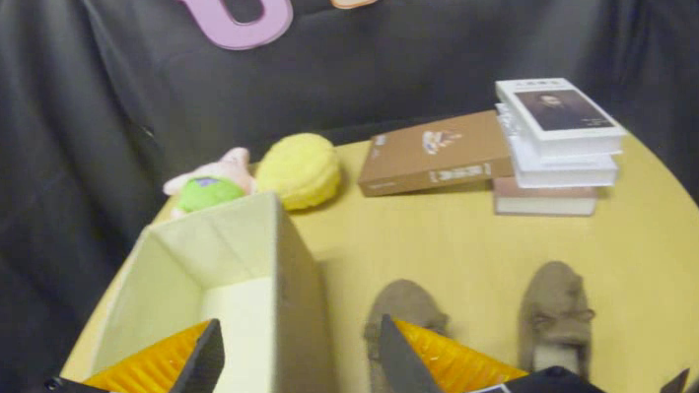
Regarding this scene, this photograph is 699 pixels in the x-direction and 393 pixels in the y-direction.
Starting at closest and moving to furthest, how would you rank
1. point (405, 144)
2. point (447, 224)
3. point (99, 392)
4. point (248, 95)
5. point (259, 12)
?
1. point (99, 392)
2. point (447, 224)
3. point (405, 144)
4. point (259, 12)
5. point (248, 95)

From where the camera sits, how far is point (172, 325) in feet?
1.169

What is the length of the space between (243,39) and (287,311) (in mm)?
814

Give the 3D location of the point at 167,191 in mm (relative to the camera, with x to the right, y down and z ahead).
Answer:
(-440, -15, 698)

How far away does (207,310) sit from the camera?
0.430m

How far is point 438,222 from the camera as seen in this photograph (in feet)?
1.577

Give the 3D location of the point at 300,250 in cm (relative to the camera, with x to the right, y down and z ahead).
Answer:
(-5.8, 7.4, 37.8)

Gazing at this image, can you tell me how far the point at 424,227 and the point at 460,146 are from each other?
17.2 centimetres

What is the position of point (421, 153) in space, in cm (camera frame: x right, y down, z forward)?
(12.7, -8.6, 55.2)

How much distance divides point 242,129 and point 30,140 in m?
0.678

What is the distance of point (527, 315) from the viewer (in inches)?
10.39

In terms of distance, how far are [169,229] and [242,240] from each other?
10.3 centimetres

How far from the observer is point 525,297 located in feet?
0.945

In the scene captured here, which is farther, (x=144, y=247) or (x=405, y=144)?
(x=405, y=144)

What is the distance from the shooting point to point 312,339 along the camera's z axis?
0.291 meters

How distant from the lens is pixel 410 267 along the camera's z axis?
16.57 inches

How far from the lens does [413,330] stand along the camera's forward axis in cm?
13.1

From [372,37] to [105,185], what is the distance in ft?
3.154

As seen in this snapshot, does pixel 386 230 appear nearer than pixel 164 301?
No

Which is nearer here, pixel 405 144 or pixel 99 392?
pixel 99 392

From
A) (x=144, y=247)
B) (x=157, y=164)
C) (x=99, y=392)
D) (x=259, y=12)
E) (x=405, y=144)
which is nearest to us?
(x=99, y=392)

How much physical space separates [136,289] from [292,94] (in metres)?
0.711

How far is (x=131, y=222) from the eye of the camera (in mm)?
931
